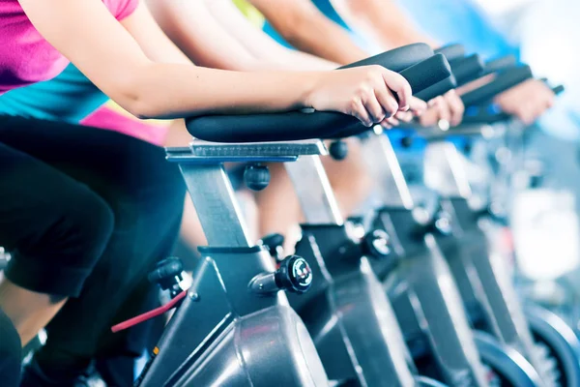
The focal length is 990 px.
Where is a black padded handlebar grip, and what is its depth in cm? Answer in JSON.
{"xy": [302, 120], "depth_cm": 150.5}
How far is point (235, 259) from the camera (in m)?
1.699
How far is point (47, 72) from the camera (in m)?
1.846
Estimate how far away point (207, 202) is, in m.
1.705
